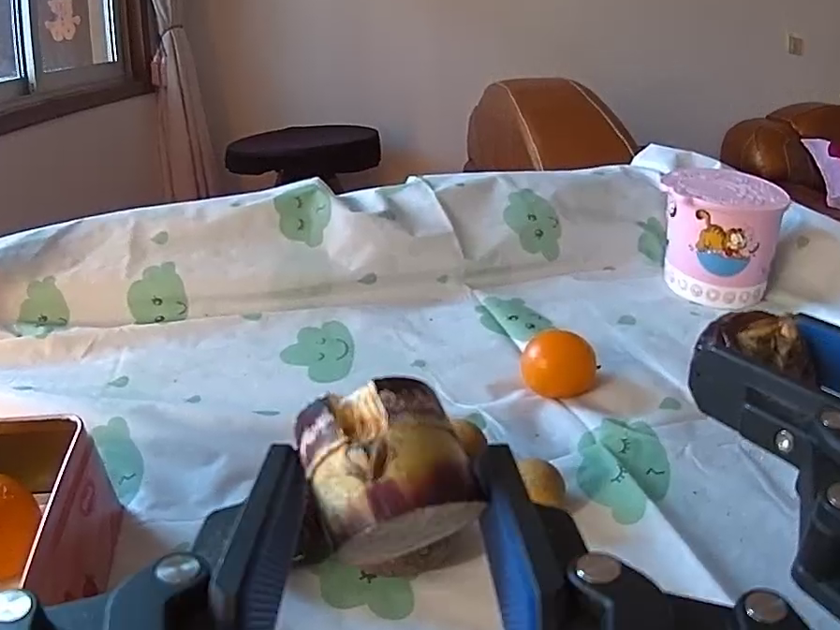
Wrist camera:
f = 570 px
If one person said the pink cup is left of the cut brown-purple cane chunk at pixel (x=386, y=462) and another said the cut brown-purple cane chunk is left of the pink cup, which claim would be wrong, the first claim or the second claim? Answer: the first claim
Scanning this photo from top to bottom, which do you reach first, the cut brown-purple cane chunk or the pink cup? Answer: the pink cup
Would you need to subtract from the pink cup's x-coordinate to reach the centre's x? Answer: yes
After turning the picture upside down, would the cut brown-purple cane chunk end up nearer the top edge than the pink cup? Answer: yes
